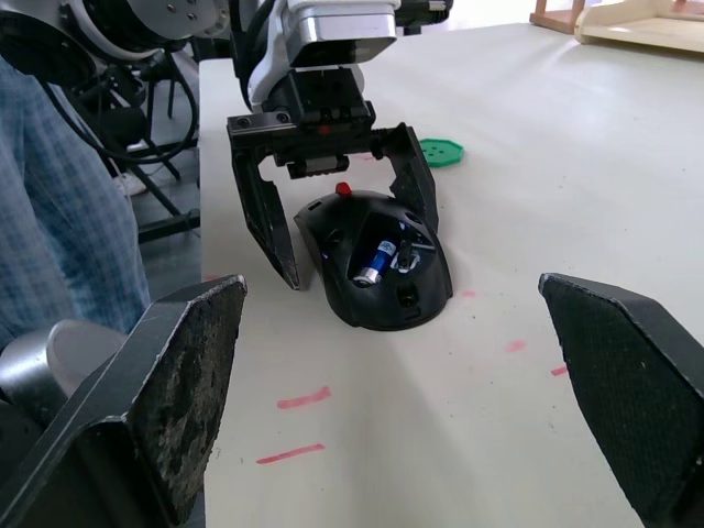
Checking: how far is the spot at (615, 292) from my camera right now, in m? 0.080 m
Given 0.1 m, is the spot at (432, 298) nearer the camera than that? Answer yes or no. no
